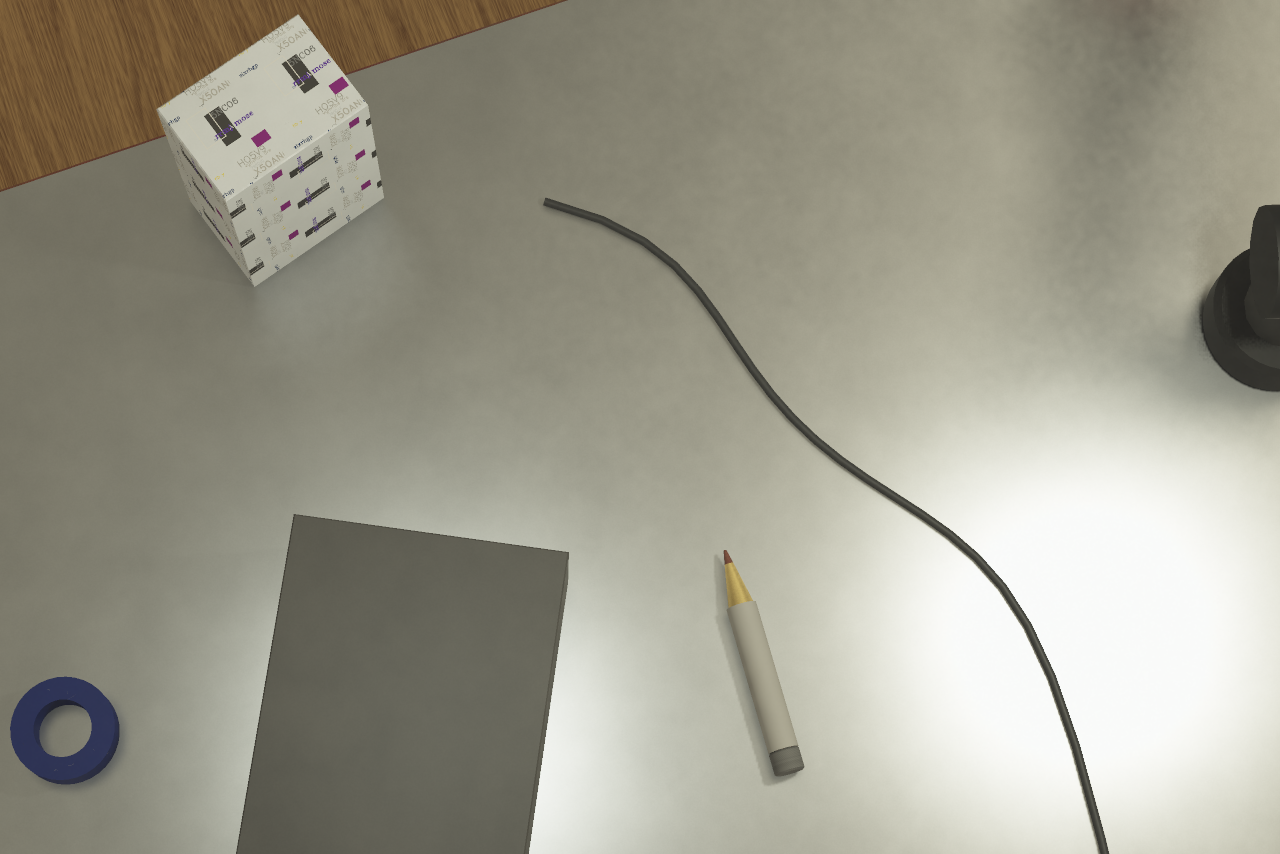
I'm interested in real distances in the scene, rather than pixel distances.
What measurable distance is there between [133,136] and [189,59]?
0.087 m

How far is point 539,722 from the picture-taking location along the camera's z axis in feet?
5.037

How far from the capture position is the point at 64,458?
1.649 metres

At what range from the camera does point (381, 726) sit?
1.532 meters

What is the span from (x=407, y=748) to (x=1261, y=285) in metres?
0.528

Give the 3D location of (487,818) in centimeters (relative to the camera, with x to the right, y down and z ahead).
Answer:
(-8.1, 20.7, 152.2)

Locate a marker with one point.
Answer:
(761, 675)

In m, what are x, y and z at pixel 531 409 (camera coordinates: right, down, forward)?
(-0.063, -0.010, 1.664)

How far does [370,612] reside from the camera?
1.548 m

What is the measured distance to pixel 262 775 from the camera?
1.524m

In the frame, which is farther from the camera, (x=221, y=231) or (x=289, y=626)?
(x=221, y=231)

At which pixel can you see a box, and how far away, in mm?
(274,149), 1538 mm

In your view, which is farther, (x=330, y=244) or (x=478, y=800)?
(x=330, y=244)

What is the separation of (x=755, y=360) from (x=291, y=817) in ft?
1.259

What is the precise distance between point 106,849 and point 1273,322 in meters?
0.715

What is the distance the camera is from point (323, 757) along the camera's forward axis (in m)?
1.527

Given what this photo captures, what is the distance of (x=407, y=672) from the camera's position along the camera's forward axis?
60.63 inches

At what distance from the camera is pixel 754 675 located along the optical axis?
1.612 meters

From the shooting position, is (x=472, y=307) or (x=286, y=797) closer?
(x=286, y=797)
